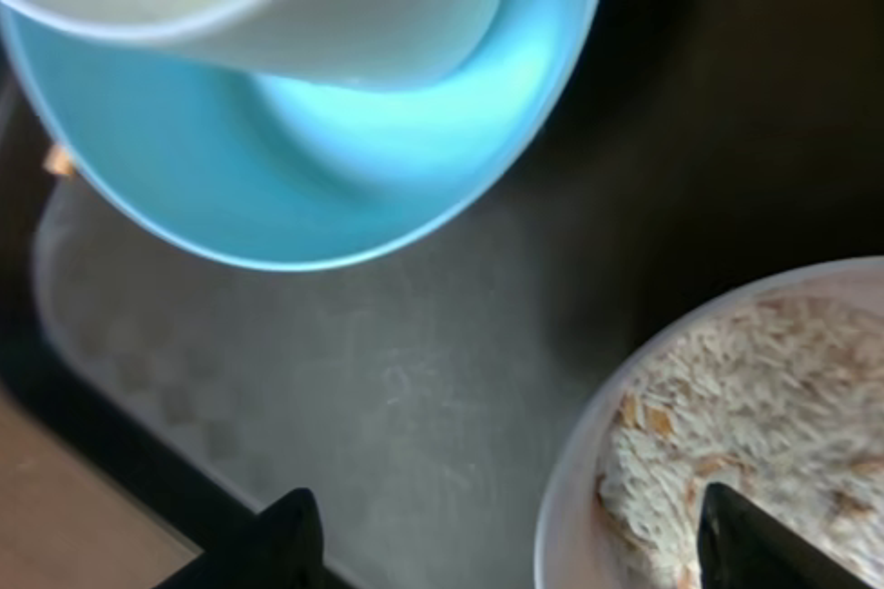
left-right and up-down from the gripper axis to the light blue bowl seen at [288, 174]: left 2.1 in / up 1.7 in
